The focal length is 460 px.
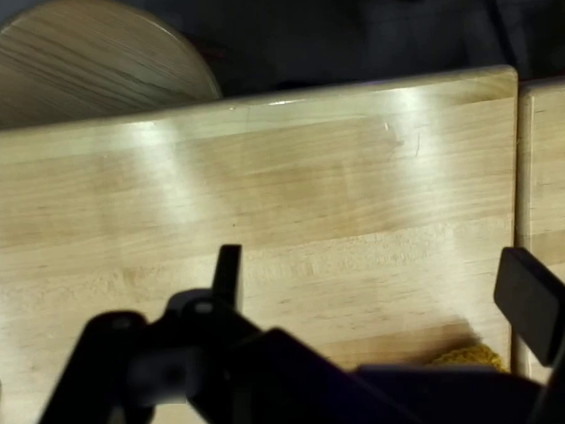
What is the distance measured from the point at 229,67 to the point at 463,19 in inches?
24.76

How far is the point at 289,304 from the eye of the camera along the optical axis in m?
0.331

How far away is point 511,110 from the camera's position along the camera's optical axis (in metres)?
0.303

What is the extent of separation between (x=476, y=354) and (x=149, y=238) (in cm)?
24.3

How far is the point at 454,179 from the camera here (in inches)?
12.39

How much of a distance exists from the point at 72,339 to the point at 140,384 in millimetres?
254

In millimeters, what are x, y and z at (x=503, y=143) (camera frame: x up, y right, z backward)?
(46, 148, -309)

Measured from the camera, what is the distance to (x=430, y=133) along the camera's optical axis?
305 mm

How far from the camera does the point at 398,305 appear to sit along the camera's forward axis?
1.106 feet

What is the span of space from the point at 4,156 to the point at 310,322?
22.8 cm

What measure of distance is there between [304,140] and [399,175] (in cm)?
6.9

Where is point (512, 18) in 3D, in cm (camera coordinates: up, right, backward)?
(51.3, 61.0, -123.0)

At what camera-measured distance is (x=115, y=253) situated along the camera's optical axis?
0.311 meters

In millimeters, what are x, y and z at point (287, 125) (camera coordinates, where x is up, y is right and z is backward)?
(55, 3, -298)

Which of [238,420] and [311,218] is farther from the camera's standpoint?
[311,218]

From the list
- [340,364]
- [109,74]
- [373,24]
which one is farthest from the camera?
[373,24]

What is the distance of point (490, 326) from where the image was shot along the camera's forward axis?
0.346 meters

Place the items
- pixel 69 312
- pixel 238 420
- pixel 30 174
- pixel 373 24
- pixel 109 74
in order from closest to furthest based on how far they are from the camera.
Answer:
pixel 238 420
pixel 30 174
pixel 69 312
pixel 109 74
pixel 373 24

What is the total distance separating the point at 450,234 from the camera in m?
0.325

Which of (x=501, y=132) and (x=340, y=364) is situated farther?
(x=340, y=364)

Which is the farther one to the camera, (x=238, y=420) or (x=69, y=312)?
(x=69, y=312)

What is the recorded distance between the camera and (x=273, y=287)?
0.326 metres

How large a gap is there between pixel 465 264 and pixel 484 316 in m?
0.046
